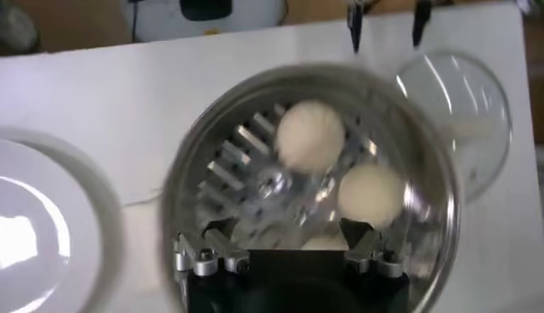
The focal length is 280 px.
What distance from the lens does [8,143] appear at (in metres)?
0.392

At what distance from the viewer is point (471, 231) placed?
0.553 metres

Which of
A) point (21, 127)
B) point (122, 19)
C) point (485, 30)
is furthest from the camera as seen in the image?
point (122, 19)

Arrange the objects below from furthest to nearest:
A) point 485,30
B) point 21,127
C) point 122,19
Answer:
point 122,19 → point 485,30 → point 21,127

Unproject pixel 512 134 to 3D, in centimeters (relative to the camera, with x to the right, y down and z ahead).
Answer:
(48.3, -4.7, 56.2)

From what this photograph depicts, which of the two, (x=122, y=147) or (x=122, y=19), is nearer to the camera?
(x=122, y=147)

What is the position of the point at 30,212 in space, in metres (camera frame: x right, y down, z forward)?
(-0.359, 0.080, 0.404)

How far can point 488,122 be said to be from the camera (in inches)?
21.58

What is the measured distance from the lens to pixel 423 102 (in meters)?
0.521

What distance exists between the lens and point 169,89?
1.429 feet

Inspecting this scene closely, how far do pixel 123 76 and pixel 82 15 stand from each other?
0.746 meters

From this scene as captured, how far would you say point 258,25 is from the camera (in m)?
0.941

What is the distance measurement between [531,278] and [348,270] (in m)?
0.691

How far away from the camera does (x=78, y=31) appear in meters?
0.930

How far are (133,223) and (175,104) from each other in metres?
0.197

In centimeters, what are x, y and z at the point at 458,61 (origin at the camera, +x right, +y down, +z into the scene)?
(35.3, -18.4, 53.0)

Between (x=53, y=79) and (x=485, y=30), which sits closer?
(x=53, y=79)

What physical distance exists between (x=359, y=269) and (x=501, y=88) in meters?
0.607

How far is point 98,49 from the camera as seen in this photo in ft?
1.361

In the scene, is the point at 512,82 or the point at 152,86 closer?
the point at 152,86

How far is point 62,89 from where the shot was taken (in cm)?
40.7

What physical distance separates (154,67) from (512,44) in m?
0.677

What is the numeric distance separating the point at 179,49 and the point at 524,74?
0.669 metres
